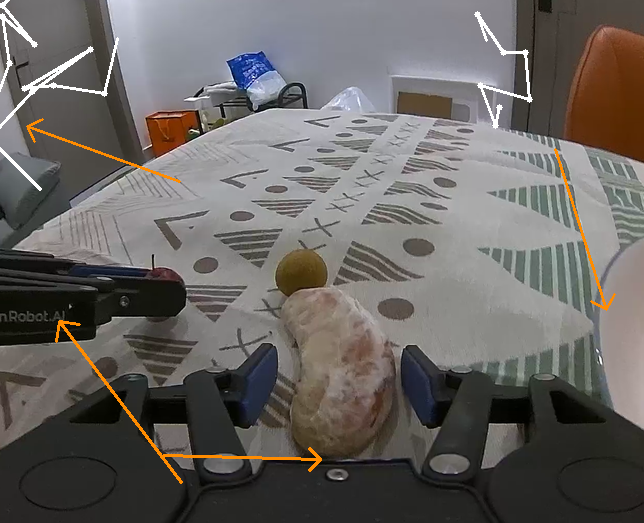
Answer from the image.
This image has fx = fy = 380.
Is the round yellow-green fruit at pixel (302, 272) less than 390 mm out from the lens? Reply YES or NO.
YES.
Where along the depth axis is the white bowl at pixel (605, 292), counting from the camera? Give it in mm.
Approx. 133 mm.
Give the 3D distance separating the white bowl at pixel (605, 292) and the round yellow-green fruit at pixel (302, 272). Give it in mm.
Approx. 148 mm.
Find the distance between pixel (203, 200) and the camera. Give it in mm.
Approx. 311 mm.
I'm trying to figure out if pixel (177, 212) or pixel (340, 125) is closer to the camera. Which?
Pixel (177, 212).
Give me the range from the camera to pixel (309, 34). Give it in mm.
Approx. 1640 mm.
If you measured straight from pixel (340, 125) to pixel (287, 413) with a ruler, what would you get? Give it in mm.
Approx. 366 mm.
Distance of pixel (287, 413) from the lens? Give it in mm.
Approx. 155 mm.
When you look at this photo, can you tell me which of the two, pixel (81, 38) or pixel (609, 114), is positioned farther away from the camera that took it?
Pixel (81, 38).
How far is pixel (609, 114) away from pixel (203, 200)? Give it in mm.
Approx. 590 mm.
